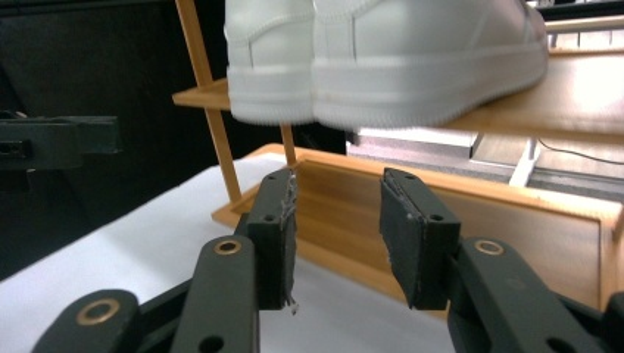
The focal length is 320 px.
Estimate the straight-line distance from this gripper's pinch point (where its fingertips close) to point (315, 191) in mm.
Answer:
393

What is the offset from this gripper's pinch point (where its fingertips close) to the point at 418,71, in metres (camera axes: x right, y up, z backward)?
(0.049, 0.063, -0.059)

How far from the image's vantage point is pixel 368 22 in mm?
172

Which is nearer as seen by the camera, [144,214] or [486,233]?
[486,233]

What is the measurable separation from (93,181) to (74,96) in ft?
0.994

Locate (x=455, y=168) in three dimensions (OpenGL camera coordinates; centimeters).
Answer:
(79.9, 4.3, -176.9)

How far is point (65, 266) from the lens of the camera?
1.432 ft

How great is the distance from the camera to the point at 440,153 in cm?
195.2

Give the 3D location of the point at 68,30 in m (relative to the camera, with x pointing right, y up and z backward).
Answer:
(-0.785, 0.472, -1.026)

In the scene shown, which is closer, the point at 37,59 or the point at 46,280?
the point at 46,280

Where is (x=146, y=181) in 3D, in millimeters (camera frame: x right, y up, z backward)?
(-674, -23, -1302)

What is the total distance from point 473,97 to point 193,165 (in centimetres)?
139.7

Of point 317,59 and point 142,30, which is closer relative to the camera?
point 317,59

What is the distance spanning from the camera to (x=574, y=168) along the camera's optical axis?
1.558 meters

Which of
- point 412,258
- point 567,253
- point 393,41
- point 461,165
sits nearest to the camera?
point 412,258

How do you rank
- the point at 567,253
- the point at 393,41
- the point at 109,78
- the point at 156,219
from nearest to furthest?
the point at 393,41, the point at 567,253, the point at 156,219, the point at 109,78

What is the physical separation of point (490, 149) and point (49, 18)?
208.9 centimetres

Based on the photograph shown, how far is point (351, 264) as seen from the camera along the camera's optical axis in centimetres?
35.4

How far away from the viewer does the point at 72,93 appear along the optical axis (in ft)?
3.499

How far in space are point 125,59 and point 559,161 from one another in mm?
2046

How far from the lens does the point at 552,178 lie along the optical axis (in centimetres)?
153.8

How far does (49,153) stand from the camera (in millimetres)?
186

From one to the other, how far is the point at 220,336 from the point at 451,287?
0.164ft

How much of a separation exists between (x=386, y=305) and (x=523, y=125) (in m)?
0.207

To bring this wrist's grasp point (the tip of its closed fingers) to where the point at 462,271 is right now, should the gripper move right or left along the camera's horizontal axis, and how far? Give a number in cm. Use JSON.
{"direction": "right", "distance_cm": 2.2}

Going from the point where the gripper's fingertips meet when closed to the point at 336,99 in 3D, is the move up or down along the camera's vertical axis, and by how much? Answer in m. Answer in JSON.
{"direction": "up", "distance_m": 0.055}

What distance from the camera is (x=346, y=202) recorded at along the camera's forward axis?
1.536 feet
